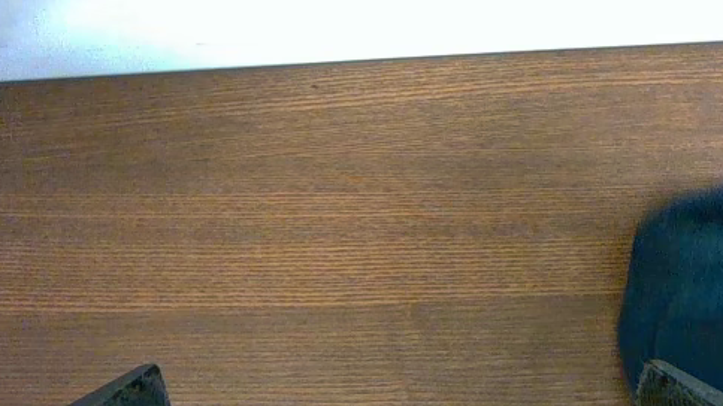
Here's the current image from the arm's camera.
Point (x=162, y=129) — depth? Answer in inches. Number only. 12.2
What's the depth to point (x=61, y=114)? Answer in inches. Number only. 12.7
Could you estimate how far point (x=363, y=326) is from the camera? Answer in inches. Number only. 10.6
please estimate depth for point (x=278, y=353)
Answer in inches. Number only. 10.7
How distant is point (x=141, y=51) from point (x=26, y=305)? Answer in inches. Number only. 6.5
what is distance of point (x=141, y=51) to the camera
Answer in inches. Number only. 12.2
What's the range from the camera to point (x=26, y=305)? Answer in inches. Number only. 11.7
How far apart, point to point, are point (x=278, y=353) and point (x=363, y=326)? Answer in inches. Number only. 2.0
